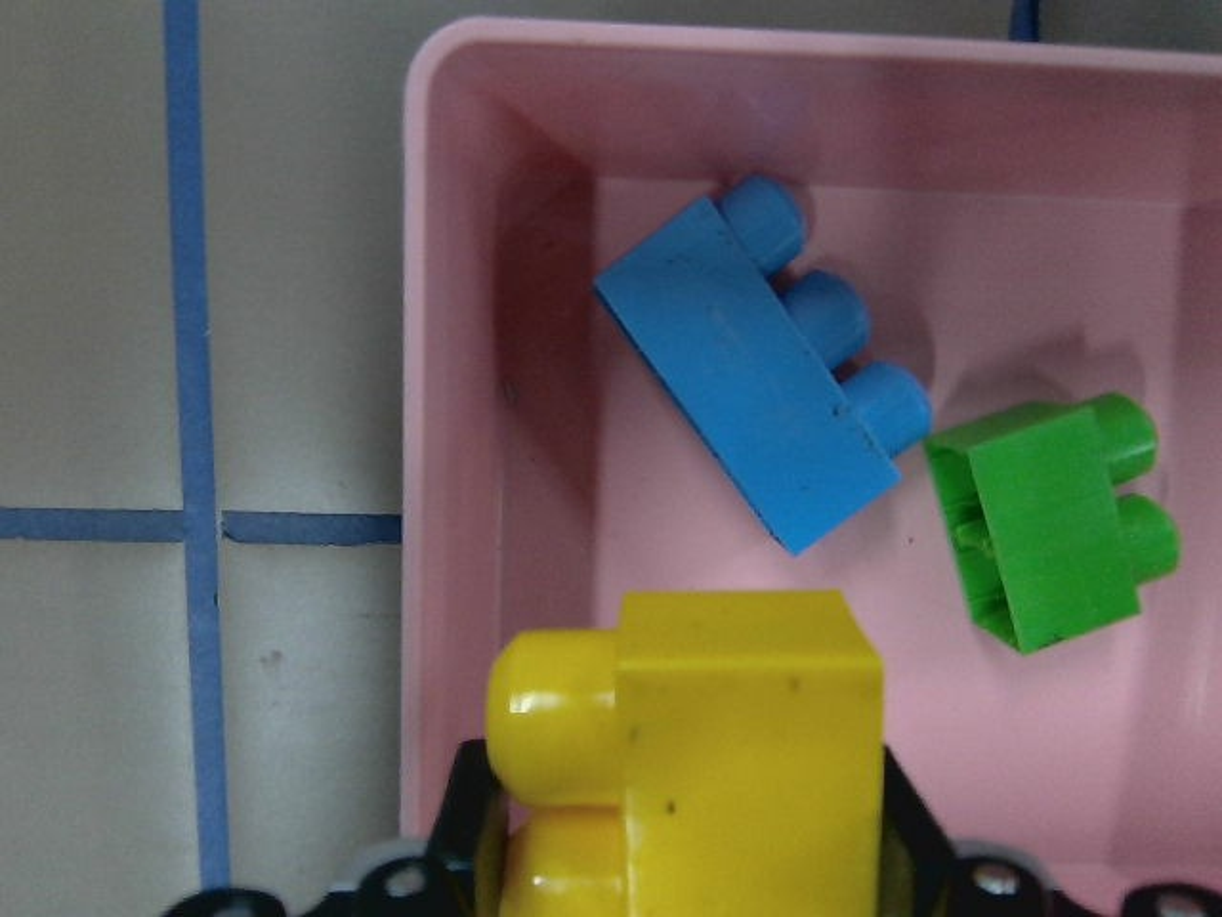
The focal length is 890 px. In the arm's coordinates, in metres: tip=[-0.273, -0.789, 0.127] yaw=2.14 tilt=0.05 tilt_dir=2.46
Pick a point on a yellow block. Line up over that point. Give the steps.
Yellow block: at (736, 746)
Going straight down, the gripper lands at: (684, 779)
Gap right in the image ≈ 0.003 m
Gap up in the image ≈ 0.022 m
Image right, in the arm's axes = (cos(yaw), sin(yaw)) = (cos(2.14), sin(2.14)) = (-0.539, 0.842)
Image up, in the arm's axes = (-sin(yaw), cos(yaw)) = (-0.842, -0.539)
Move = gap right × image right + gap up × image up = 0.003 × (-0.539, 0.842) + 0.022 × (-0.842, -0.539) = (-0.020, -0.009) m
Goal = tip + move = (-0.273, -0.789) + (-0.020, -0.009) = (-0.293, -0.798) m
Length of the move = √((-0.020)² + (-0.009)²) = 0.022 m
Lined up to begin with (within 0.02 m)? 0.022 ≥ 0.02, so no
